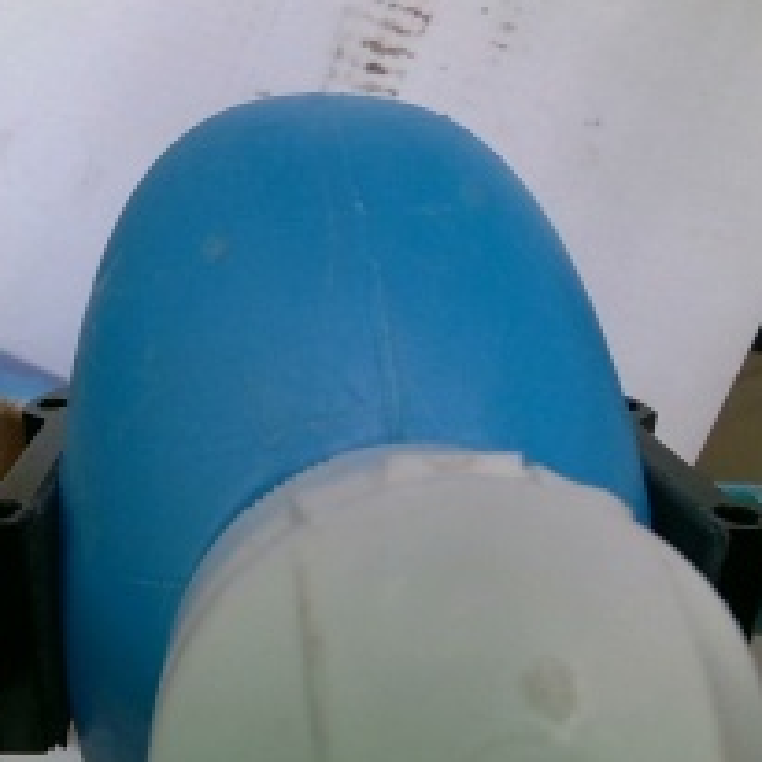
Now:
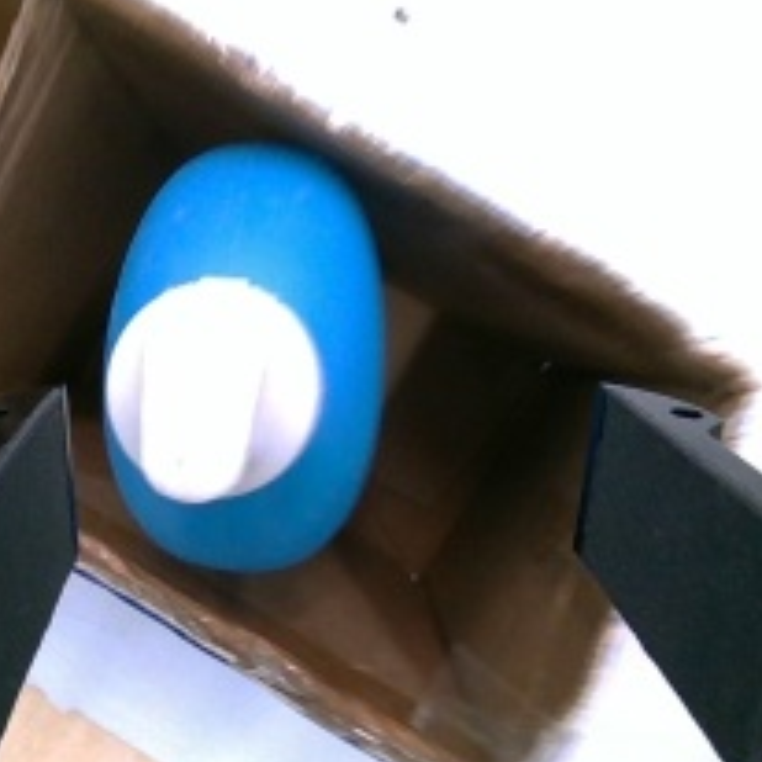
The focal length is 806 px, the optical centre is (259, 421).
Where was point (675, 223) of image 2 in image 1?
hidden
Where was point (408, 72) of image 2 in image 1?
hidden
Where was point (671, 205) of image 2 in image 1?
hidden
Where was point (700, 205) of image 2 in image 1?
hidden
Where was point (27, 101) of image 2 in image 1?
out of view
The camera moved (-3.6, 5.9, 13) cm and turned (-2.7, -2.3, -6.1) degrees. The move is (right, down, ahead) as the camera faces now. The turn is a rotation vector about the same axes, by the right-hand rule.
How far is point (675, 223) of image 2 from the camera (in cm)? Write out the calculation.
Match in image 1: hidden, so can't triangulate
Depth by eye ~ 29.4 cm
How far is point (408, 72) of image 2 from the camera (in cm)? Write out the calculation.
Match in image 1: hidden, so can't triangulate
Depth by eye ~ 29.9 cm
